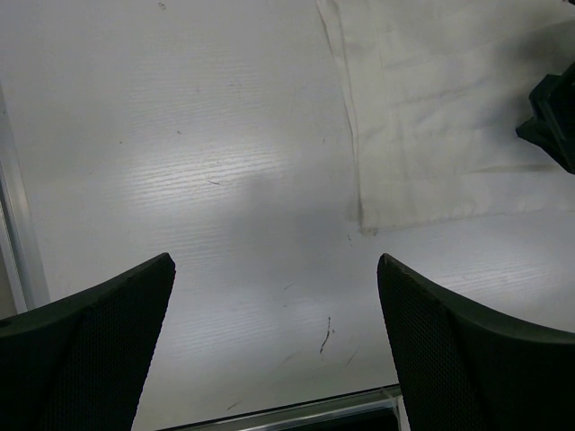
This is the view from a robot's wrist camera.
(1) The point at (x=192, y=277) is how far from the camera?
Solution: Roughly 349 millimetres.
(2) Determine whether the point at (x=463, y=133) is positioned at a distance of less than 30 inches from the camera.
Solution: Yep.
